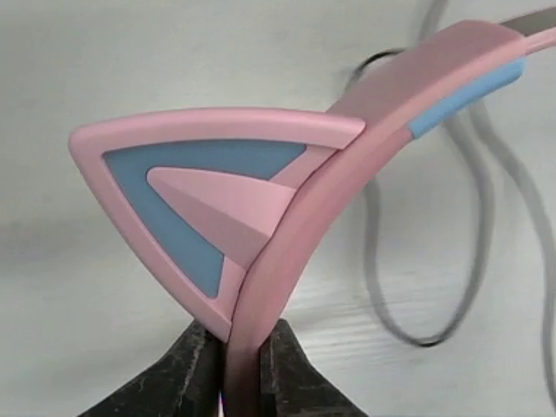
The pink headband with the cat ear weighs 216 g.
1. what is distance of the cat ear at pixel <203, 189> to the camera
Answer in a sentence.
The distance between the camera and the cat ear at pixel <203, 189> comes out to 0.108 metres.
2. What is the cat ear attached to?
a pink curved headband
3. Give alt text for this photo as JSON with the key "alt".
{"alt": "A pink headband with a pink-and-blue cat ear held by a dark gripper above a pale surface with a grey cable"}
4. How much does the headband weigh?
216 g
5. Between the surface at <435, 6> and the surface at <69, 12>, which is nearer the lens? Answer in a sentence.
Looking at the surface at <69, 12> and the surface at <435, 6>, what sits nearer the lens is the surface at <69, 12>.
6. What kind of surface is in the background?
The background is a pale, greyish-white surface.
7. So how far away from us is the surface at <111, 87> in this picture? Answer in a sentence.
Measured from the camera, the surface at <111, 87> is 0.291 metres away.
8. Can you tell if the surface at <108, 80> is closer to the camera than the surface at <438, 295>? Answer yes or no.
yes
